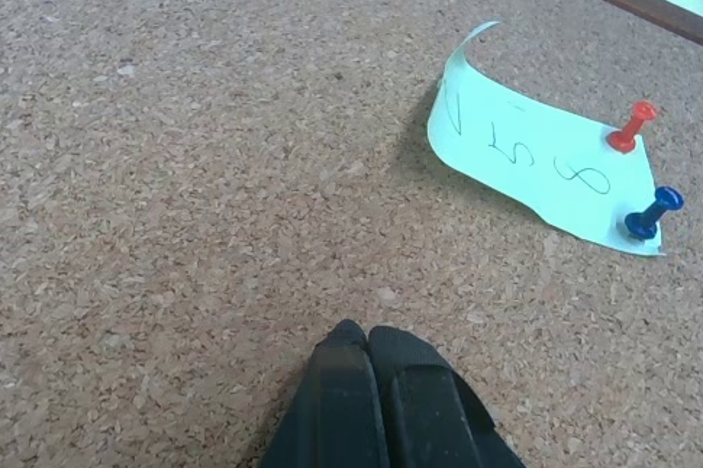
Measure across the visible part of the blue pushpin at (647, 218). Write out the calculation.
True size ≈ 1.4 cm
Opposite edges: (631, 235), (676, 190)
Apparent size = √((676 - 631)² + (235 - 190)²) = 64 px
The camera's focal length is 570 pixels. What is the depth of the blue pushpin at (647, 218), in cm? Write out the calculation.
Depth = focal length · true size / apparent size = 570 · 1.4 / 64 = 12.5 cm
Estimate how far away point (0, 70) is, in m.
0.132
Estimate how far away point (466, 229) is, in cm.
13.3
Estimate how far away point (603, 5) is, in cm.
21.6
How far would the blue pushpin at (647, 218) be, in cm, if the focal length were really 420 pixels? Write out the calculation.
Depth = focal length · true size / apparent size = 420 · 1.4 / 64 = 9.2 cm
